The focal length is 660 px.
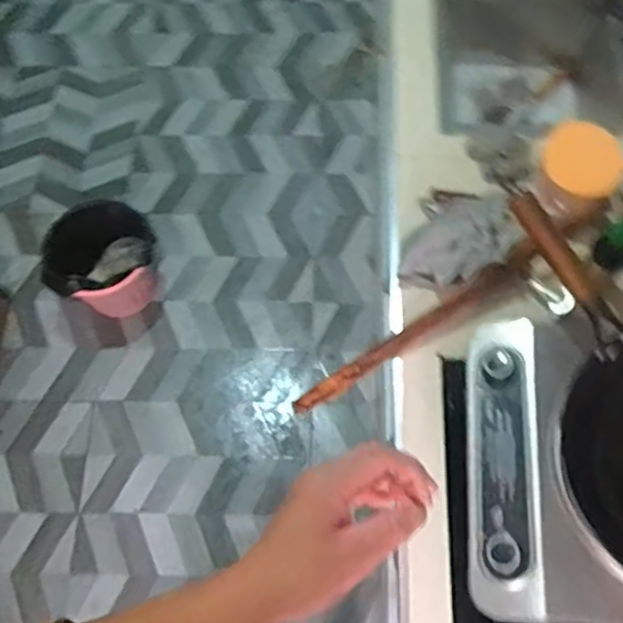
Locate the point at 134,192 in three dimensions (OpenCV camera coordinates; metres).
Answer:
(-0.542, -0.366, 2.012)

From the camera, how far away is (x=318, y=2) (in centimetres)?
222.5

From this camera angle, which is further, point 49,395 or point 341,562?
point 49,395

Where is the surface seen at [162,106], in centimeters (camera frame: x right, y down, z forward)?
(-46.5, -63.9, 204.3)

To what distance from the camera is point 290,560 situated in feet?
1.140

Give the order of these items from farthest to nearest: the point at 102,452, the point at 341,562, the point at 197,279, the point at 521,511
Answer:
the point at 197,279, the point at 102,452, the point at 521,511, the point at 341,562

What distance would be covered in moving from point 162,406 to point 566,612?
49.89 inches

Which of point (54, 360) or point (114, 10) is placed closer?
point (54, 360)

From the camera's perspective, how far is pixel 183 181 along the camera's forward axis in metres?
1.973

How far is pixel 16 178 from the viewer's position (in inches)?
78.88

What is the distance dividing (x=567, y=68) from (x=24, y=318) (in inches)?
57.80

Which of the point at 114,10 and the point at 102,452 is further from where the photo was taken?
the point at 114,10

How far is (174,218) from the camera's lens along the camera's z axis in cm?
197.8

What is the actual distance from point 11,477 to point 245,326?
0.712 metres

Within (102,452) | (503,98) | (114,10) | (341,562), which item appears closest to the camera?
(341,562)

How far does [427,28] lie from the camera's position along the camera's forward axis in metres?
1.227

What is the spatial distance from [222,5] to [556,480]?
2.074 m

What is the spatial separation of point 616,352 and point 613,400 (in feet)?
0.181

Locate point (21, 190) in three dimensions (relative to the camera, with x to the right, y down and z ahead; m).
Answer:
(-0.898, -0.375, 2.032)

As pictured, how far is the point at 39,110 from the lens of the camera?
6.381 feet

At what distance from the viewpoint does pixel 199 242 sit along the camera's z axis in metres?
1.947

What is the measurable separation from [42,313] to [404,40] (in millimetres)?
1187

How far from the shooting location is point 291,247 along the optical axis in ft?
6.378
